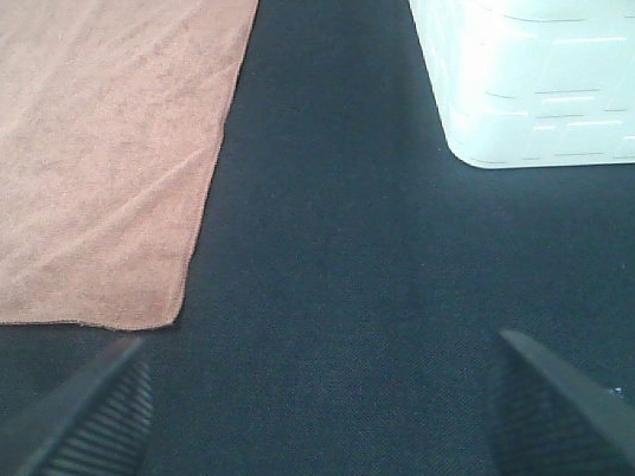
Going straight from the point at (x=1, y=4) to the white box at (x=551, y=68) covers 53.6 cm.
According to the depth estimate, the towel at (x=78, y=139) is 48.7 cm from the camera.
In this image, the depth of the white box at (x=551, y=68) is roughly 39.8 cm.
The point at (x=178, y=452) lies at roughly 33.8 cm from the camera.
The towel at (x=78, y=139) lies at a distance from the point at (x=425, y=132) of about 28.8 cm.
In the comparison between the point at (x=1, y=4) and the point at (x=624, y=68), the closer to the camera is the point at (x=624, y=68).
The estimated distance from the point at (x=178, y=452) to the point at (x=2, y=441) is 27.6 cm.
